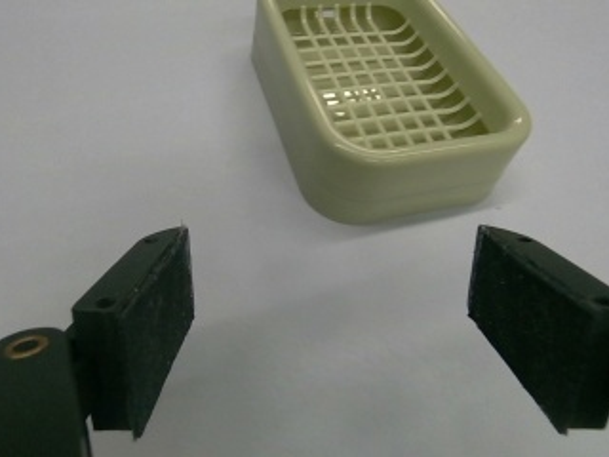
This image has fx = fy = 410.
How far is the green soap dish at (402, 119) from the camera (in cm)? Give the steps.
Actual size ≈ 9.8 cm
Opposite edges: (273, 111), (526, 111)
Size in the image = 526 - 273 = 253 px
Depth = focal length · actual size / size in the image = 410 · 9.8 / 253 = 15.9 cm
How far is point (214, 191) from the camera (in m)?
0.160
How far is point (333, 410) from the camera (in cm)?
12.0
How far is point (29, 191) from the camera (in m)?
0.152
